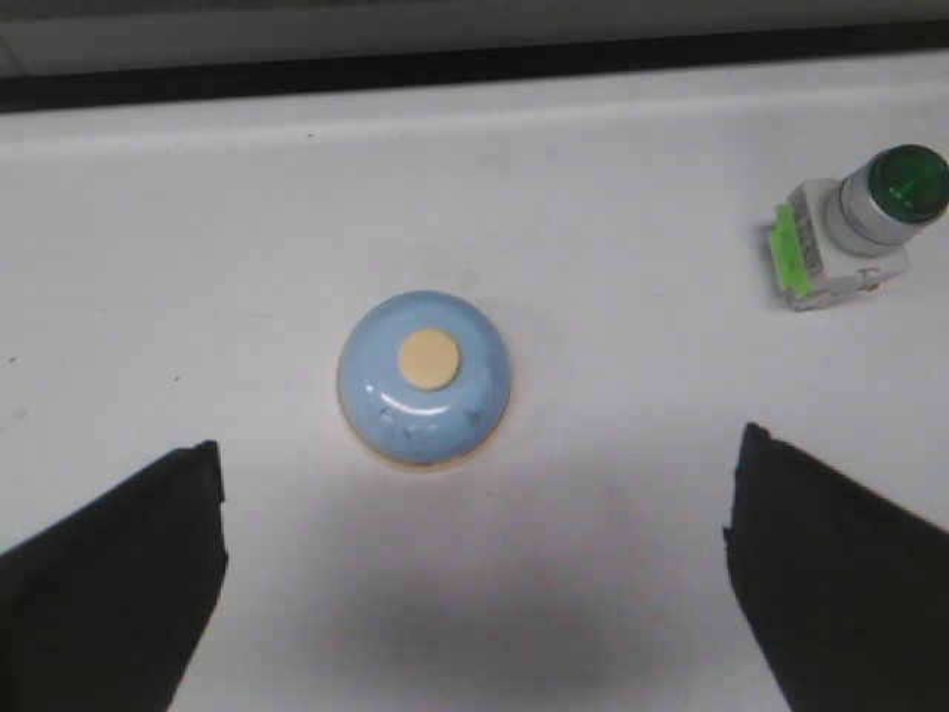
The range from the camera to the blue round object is 0.233 m.
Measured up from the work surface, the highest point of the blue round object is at 0.033 m.
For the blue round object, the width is 0.057 m.
